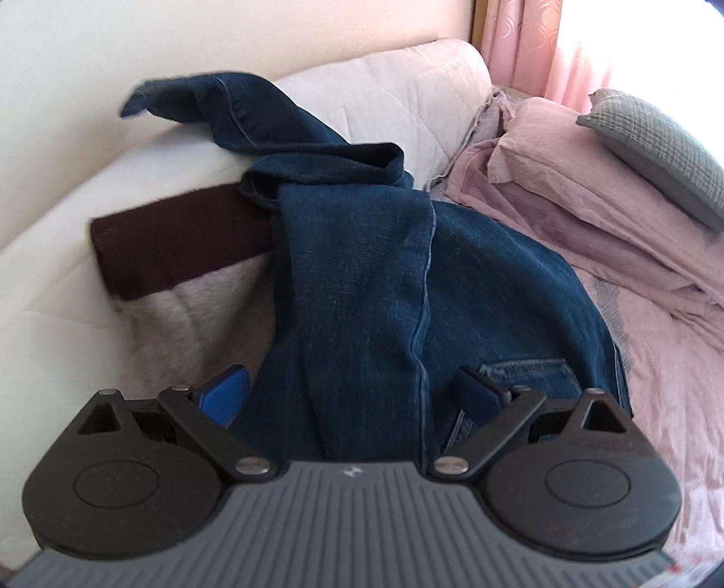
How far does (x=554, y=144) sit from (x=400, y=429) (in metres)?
0.600

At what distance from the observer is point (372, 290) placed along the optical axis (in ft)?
0.510

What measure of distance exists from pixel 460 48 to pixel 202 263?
1.043 m

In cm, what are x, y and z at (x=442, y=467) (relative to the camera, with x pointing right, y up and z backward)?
(1.9, -3.6, -6.1)

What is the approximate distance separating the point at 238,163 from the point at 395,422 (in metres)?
0.198

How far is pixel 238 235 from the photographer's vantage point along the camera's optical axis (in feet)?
0.591

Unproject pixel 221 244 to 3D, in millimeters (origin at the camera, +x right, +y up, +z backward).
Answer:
(-70, 24, -173)

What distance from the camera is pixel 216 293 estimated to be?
0.533 ft

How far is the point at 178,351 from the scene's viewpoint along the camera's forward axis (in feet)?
0.491

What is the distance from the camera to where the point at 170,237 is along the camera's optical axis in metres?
0.160

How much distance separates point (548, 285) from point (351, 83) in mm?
361

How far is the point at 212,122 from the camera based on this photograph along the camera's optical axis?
0.229 m

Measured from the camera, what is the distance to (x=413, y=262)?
6.35 inches

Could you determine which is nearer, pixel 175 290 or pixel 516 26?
pixel 175 290

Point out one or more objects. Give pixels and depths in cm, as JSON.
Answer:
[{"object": "dark blue denim pants", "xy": [362, 281], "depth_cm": 15.9}, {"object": "white quilted cushion", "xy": [389, 95], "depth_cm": 42.9}]

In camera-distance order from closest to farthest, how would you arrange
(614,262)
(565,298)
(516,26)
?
(565,298), (614,262), (516,26)

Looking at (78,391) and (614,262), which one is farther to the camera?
(614,262)

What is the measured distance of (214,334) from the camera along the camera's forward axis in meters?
0.160
